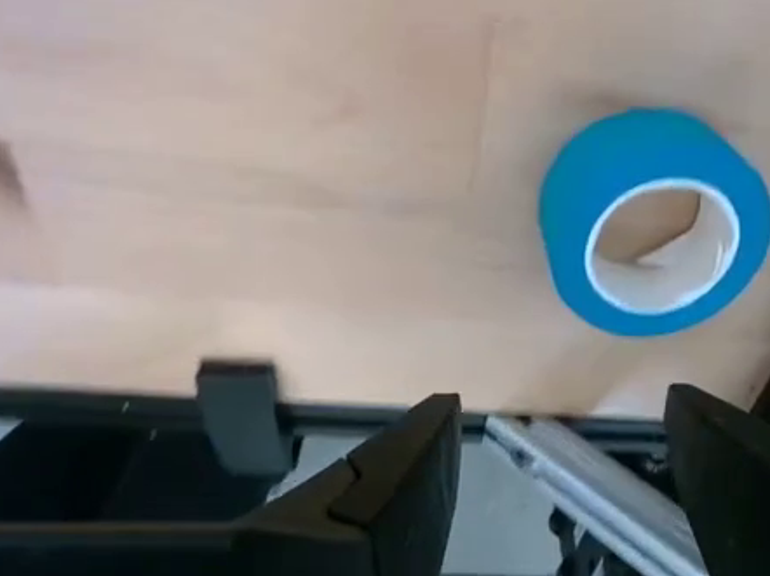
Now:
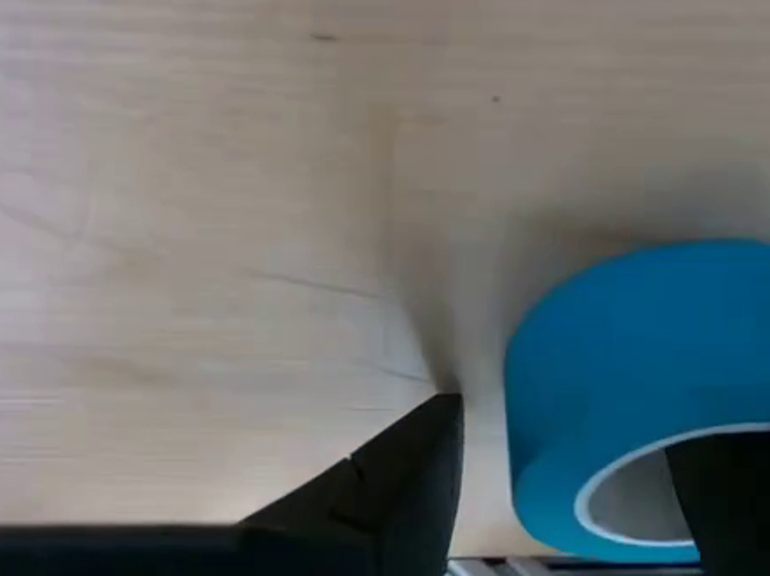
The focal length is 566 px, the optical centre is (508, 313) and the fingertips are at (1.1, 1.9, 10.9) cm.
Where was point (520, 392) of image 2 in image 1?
[547, 205]
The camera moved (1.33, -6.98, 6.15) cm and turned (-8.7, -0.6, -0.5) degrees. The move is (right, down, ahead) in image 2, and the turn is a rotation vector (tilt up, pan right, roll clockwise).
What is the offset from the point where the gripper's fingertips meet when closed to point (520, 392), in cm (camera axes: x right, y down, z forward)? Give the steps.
Match in image 1: (547, 205)
Lens distortion: small
Without the rotation = (547, 205) rotated by (8.7, 0.6, 0.5) degrees = (556, 113)
Shift in y = 113 − 392 = -279 px
Pixels from centre = 113 − 313 = -200 px
Depth = (focal length × move down − pixels from centre × move ahead) / shift = (566 × (-6.98) − (-200) × 6.15) / (-279) = (-3950.68 − (-1230)) / (-279) = -2720.68 / (-279) = 9.8 cm
Right of the camera = (x − centre x) × depth / focal length = (520 − 508) × 9.8 / 566 = 0.2 cm
Down from the camera = (y − centre y) × depth / focal length = (392 − 313) × 9.8 / 566 = 1.4 cm
From the fingertips = (right, down, depth) − fingertips = (0.2, 1.4, 9.8) − (1.1, 1.9, 10.9) = (-0.9, -0.5, -1.1) cm
If I closed now, would that point be between the fingertips? yes
